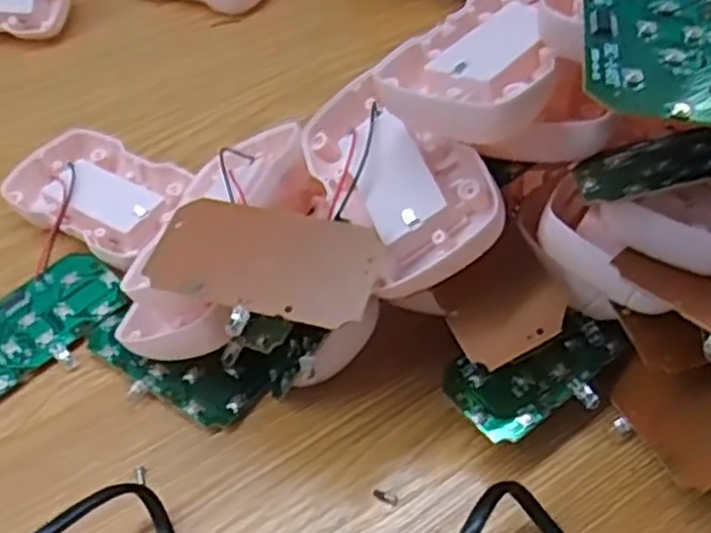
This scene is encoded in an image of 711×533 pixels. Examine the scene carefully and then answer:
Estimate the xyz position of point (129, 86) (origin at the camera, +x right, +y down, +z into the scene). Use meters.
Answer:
(-0.123, -0.098, 0.420)

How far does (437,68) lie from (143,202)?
0.160 m

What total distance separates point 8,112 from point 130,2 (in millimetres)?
115

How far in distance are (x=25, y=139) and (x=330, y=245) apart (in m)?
0.231

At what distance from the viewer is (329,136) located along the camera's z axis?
0.289 meters

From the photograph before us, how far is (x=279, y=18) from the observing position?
45.7 centimetres

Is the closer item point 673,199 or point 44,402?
point 673,199

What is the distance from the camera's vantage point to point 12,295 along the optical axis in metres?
0.320

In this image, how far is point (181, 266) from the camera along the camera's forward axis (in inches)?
9.62

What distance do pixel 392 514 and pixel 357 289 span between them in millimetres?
82

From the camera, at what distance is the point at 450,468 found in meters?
0.266

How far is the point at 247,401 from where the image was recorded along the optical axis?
28.6 centimetres

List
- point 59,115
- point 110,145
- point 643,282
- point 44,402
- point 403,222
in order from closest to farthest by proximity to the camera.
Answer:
point 643,282
point 403,222
point 44,402
point 110,145
point 59,115

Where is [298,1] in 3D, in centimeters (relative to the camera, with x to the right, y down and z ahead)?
(-3.4, -16.3, 46.6)

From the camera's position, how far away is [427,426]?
0.277m

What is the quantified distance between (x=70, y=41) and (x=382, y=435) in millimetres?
318

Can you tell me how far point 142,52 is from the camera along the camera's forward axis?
444 mm

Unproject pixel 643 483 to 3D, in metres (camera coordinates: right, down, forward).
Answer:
(0.100, 0.076, 0.259)

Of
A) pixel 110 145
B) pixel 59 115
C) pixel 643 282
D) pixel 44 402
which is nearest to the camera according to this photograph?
pixel 643 282

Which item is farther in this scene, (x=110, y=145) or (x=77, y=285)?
(x=110, y=145)

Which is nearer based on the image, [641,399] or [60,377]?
[641,399]

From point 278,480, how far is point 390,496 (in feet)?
0.131

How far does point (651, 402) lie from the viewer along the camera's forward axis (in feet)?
0.851
